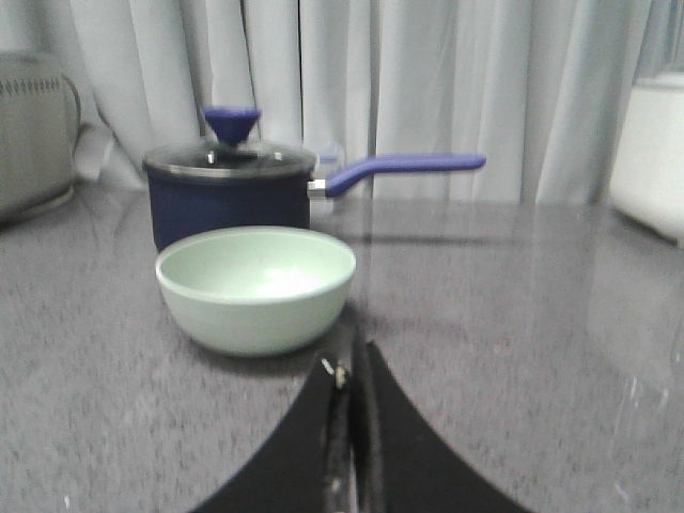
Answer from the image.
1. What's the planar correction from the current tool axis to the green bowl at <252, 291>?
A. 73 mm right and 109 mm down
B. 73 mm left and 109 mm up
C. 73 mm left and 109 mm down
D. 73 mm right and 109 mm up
C
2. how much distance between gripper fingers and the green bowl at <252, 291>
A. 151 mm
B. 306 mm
B
